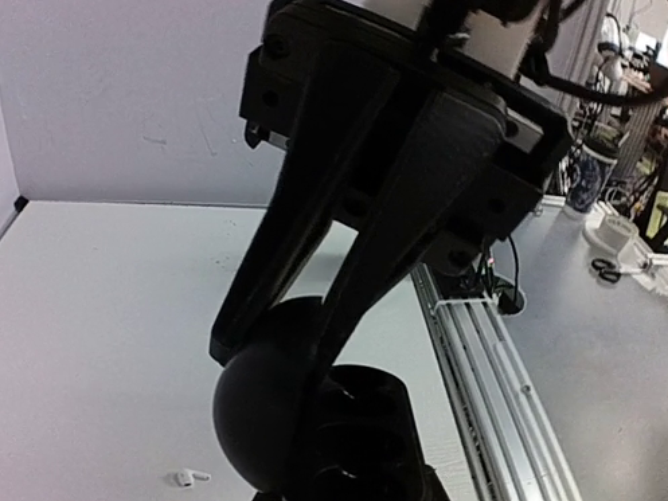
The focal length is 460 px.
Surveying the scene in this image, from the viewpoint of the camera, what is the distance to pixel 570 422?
1.631 ft

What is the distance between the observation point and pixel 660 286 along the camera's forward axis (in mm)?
753

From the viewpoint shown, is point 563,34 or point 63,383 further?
point 563,34

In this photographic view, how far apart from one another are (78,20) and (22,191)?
0.373 m

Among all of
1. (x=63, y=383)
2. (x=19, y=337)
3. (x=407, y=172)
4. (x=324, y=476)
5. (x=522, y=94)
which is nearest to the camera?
(x=324, y=476)

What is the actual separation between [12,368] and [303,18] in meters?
0.571

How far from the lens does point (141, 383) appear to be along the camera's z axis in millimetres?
491

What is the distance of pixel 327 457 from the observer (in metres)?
0.071

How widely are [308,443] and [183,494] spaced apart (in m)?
0.406

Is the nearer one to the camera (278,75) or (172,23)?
(278,75)

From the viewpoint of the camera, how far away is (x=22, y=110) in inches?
26.81

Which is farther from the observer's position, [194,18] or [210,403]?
[194,18]

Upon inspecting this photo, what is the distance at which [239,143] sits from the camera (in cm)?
78.3

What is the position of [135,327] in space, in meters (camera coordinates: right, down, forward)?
(-0.261, 0.100, 0.557)

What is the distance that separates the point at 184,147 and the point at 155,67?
154 mm

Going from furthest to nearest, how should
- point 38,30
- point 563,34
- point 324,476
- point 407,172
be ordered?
point 563,34 → point 38,30 → point 407,172 → point 324,476

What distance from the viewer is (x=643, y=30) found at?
130.76 inches

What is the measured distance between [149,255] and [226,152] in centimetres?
23.6

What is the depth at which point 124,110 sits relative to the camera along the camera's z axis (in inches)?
28.23

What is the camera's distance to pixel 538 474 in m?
0.436

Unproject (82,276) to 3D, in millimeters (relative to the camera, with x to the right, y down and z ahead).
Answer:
(-378, 37, 618)

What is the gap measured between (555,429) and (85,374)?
57.8 cm

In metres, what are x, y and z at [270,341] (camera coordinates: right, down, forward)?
(-0.013, 0.019, 0.093)
